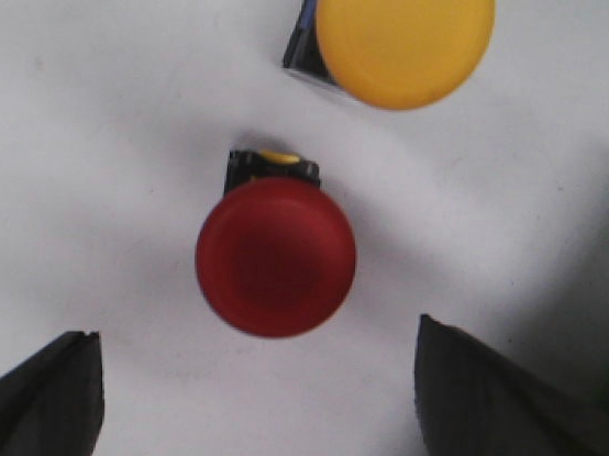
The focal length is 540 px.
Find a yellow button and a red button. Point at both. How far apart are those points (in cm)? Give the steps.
Yellow button: pixel (405, 46), depth ≈ 11.8 cm
Red button: pixel (275, 256), depth ≈ 12.8 cm
Offset across the image ≈ 5.4 cm
Depth offset = 12.8 - 11.8 = 1.0 cm
Straight-line distance = √(offset across the image² + depth offset²) = √(5.4² + 1.0²) = 5.5 cm
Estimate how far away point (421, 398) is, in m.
0.117
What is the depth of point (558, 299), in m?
0.213
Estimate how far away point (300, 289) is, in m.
0.129
